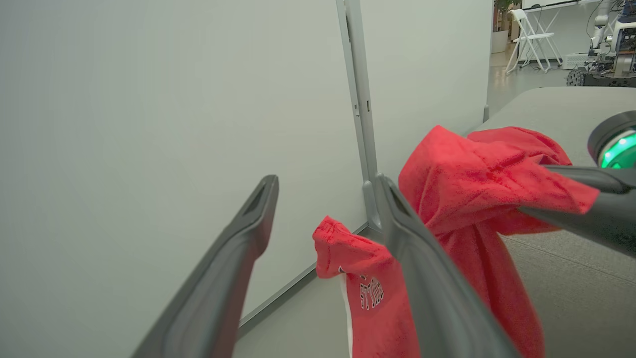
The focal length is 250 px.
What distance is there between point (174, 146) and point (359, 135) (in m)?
0.523

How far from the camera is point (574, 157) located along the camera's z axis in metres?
0.481

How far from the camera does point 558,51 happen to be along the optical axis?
2.616 meters

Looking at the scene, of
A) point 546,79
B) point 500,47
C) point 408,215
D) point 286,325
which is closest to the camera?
point 408,215

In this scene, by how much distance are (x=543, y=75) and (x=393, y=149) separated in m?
3.058

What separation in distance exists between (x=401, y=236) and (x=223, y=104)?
50.2 centimetres

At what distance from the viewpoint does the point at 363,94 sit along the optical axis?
748mm

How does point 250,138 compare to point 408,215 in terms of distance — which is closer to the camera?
point 408,215

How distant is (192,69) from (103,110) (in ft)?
0.524

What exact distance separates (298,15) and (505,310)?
2.071ft

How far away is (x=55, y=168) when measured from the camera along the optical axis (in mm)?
361

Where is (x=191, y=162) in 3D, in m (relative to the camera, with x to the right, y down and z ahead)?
(-0.254, -0.034, 0.490)

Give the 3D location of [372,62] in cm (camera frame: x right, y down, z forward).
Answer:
(16.8, -35.9, 73.2)

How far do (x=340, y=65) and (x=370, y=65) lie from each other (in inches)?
4.89

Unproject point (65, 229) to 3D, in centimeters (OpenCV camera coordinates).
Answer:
(-42.0, 8.5, 38.9)

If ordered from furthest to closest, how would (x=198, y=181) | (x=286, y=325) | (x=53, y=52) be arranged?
1. (x=286, y=325)
2. (x=198, y=181)
3. (x=53, y=52)

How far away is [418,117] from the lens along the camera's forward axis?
942mm

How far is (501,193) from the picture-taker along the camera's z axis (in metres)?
0.105

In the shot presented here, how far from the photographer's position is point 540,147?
1.350 ft

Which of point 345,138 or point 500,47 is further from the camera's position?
point 500,47

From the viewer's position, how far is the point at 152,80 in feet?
1.340

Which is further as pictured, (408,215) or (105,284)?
(105,284)

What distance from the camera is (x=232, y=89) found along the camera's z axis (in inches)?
19.66
